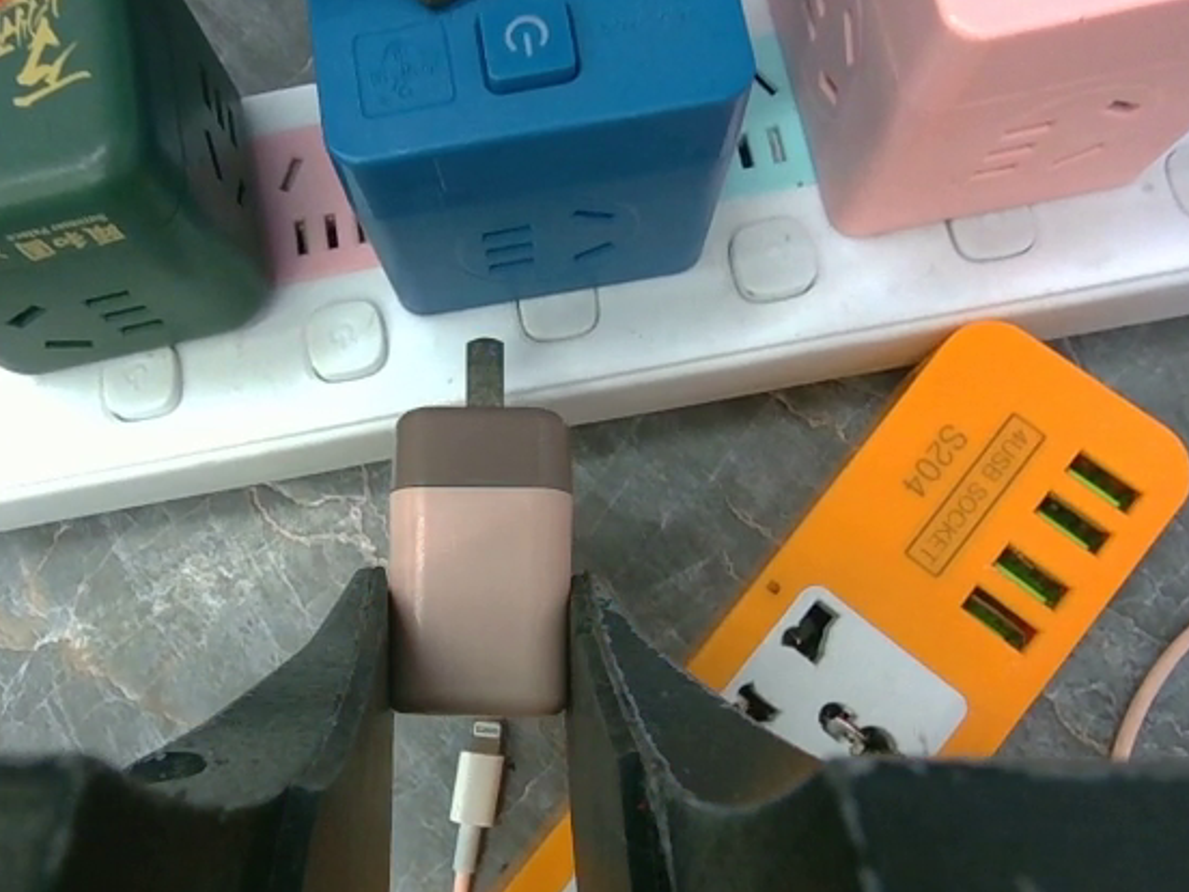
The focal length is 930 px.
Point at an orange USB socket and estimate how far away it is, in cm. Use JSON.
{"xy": [892, 643], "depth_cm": 16.2}
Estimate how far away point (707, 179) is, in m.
0.143
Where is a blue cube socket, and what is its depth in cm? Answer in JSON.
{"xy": [530, 108], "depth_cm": 12.5}
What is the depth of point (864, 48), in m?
0.146
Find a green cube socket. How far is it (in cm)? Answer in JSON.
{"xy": [9, 126], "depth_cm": 13.0}
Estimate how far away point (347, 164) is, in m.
0.126
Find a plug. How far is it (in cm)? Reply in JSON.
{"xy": [479, 503], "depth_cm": 13.3}
